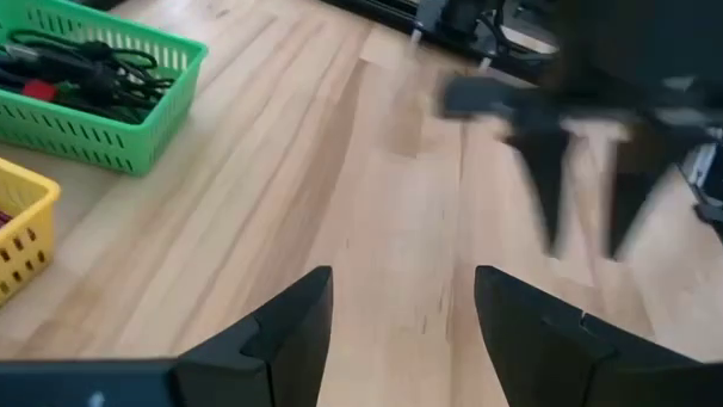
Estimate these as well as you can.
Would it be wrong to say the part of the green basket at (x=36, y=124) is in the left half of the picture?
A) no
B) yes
A

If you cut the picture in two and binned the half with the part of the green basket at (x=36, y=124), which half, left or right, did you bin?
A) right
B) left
B

